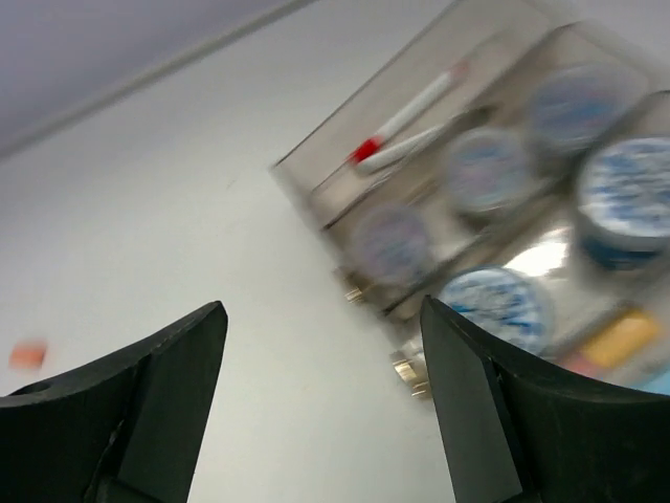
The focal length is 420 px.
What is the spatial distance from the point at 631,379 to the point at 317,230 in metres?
0.259

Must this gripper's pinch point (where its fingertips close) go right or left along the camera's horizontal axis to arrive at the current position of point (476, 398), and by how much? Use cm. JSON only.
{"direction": "right", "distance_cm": 3.6}

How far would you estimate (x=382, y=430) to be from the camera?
0.314 metres

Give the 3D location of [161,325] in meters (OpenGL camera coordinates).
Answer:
(-0.184, -0.074, -0.433)

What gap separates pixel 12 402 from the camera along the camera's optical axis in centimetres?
6.0

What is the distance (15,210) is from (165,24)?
36.0cm

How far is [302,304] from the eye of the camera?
37.0 cm

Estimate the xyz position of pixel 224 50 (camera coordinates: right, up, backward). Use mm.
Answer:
(-139, 251, -506)

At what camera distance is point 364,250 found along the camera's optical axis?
0.977 feet

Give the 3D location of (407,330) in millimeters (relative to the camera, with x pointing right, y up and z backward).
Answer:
(55, -60, -325)

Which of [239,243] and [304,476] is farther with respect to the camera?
[239,243]

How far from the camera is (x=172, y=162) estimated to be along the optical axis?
1.612ft

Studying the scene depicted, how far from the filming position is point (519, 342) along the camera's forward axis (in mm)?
226

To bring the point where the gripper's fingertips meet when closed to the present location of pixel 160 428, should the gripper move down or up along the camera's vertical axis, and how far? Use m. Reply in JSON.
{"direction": "down", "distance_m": 0.020}

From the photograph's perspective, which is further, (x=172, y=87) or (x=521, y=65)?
(x=172, y=87)

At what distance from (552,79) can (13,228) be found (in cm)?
70.5

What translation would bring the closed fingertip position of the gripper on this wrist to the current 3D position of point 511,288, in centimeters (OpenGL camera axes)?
(10.4, 0.0, -8.5)

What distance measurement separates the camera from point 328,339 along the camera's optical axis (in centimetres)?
35.2

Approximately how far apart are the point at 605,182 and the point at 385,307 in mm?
154

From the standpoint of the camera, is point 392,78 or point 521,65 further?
point 392,78

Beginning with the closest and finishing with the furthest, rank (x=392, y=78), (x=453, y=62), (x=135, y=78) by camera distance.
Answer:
(x=453, y=62) → (x=392, y=78) → (x=135, y=78)

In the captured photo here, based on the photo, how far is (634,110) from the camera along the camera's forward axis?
24.7cm

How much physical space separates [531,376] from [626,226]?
18.8 centimetres

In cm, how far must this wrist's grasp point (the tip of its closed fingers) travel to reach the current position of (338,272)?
21.4

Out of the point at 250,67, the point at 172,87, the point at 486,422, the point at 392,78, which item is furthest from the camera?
the point at 172,87

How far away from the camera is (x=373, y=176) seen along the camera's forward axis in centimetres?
37.3

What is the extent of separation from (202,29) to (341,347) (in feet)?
1.446
